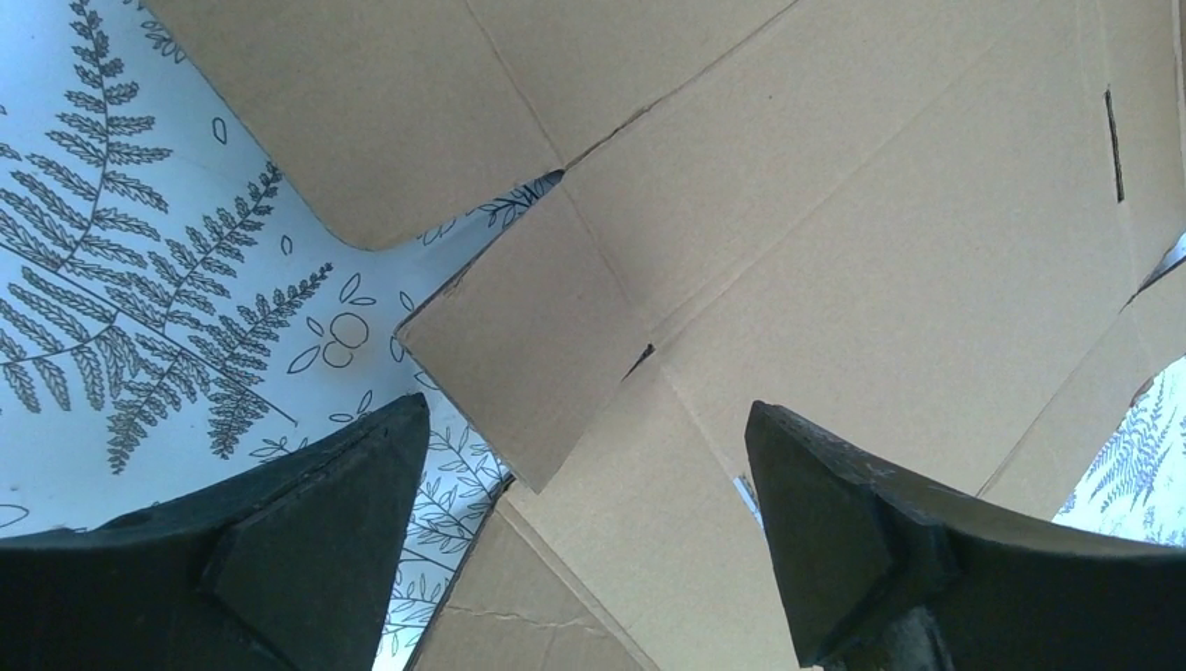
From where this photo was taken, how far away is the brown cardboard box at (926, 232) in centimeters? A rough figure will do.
23 centimetres

